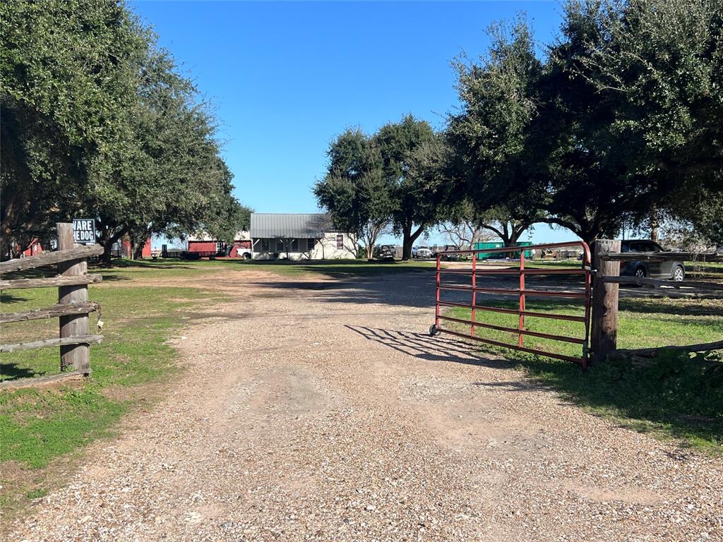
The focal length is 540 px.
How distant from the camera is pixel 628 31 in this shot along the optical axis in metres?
14.0

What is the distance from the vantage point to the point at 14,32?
12578 millimetres

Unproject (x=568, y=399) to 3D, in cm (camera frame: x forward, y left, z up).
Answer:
(589, -226, -140)

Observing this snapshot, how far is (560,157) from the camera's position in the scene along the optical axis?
742 inches

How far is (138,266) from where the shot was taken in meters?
44.0

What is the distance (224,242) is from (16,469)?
7793 centimetres

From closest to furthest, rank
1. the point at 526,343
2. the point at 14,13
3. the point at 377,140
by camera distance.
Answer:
the point at 526,343 → the point at 14,13 → the point at 377,140

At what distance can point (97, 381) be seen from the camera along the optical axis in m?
6.58

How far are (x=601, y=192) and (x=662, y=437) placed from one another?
65.8 feet

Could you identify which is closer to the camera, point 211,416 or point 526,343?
point 211,416

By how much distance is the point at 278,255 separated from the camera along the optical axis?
2763 inches

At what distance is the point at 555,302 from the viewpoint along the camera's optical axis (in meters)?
15.7

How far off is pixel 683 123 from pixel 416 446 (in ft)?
34.1

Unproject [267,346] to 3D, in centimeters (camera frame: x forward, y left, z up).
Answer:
(945, 165, -132)

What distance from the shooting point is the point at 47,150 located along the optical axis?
15.1 meters

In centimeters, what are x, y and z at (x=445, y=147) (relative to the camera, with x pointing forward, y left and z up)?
(2394, -375, 550)

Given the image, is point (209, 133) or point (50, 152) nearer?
point (50, 152)

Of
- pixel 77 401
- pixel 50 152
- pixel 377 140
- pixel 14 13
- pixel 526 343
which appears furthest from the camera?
pixel 377 140

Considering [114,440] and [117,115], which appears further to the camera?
[117,115]

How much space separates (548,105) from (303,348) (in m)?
11.7

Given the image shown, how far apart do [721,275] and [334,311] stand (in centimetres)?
1852

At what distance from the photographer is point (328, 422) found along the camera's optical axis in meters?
5.29

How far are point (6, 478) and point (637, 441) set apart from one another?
16.4ft
